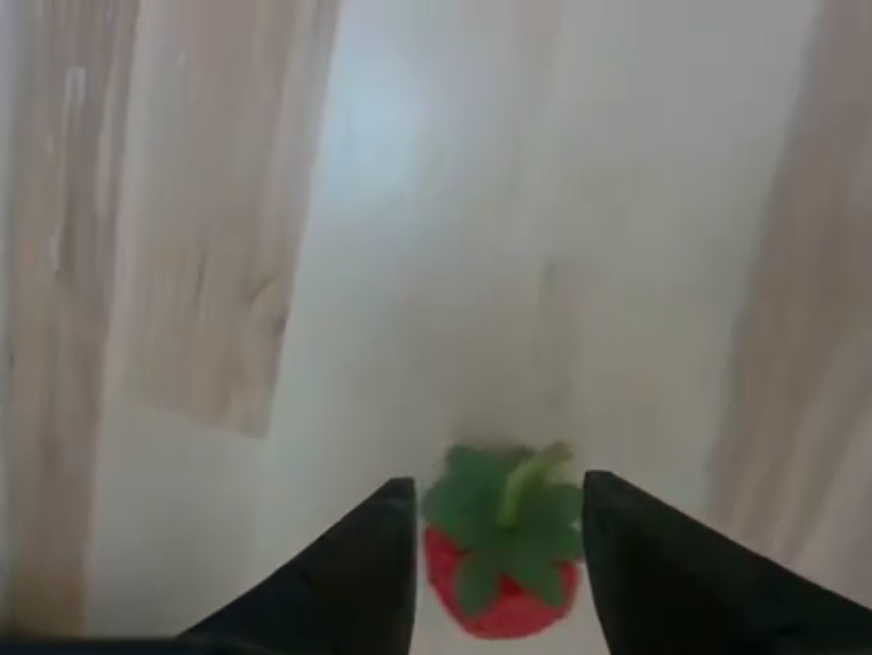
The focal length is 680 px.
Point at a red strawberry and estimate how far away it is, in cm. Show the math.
Pixel: (502, 552)
Endpoints: (501, 444), (505, 638)
Size in pixels = √((505 - 501)² + (638 - 444)²) = 194 px
Real size ≈ 4.1 cm
Distance from the camera = focal length × real size / size in pixels = 680 × 4.1 / 194 = 14.4 cm
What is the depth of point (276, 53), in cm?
14.1
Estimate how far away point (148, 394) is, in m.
0.166
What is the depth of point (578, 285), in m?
0.142
